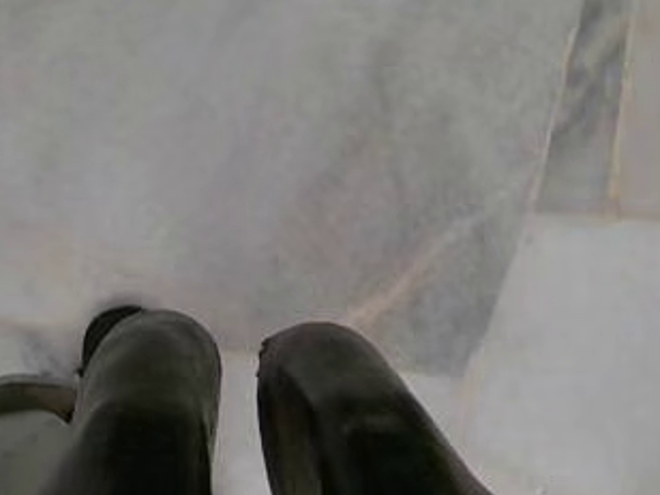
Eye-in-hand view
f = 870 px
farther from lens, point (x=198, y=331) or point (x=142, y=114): Point (x=142, y=114).
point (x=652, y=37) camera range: 26.4 inches.
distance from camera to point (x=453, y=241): 25.7 inches.
